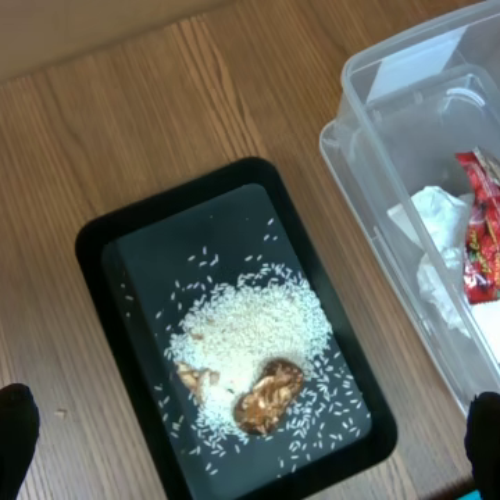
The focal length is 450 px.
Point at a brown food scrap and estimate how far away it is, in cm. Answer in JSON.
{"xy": [260, 409], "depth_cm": 38.0}
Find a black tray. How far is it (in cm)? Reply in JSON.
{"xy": [229, 209], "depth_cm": 42.4}
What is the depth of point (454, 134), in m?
0.445
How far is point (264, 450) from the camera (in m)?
0.383
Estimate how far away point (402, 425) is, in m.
0.390
